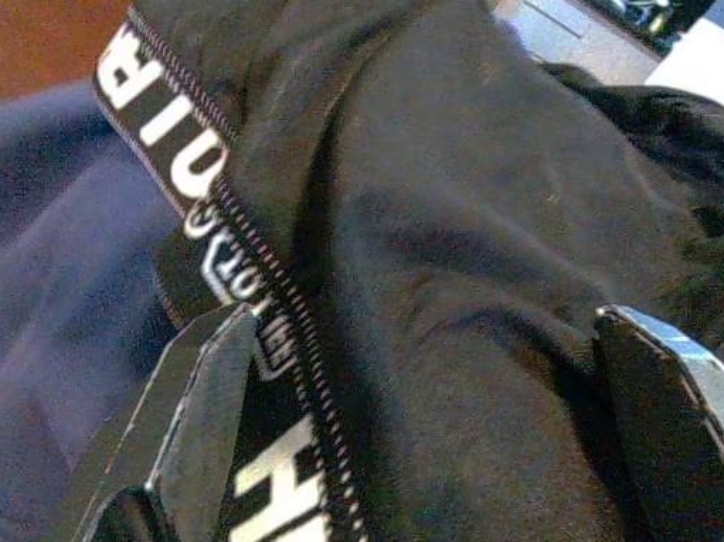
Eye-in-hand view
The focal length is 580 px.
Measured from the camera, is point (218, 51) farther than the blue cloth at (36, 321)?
yes

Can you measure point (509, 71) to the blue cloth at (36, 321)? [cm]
My estimate is 13.7 centimetres.

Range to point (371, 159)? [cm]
11.4 centimetres, roughly.

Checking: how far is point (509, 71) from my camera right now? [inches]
The depth is 6.3 inches.

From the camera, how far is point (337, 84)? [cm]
Approximately 12.9 centimetres.

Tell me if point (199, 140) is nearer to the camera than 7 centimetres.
no

